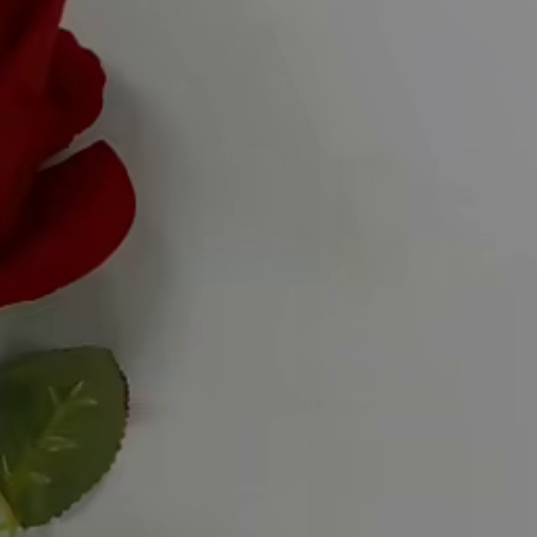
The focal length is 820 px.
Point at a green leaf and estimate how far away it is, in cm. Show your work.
Position in the image: (44, 437)
Edges: (54, 352), (54, 517)
Span in pixels = 517 − 352 = 165 px
True span ≈ 3.6 cm
Depth = focal length × true span ÷ span in pixels = 820 × 3.6 ÷ 165 = 17.9 cm
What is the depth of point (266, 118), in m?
0.184
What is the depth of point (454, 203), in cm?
17.4
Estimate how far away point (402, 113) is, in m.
0.177
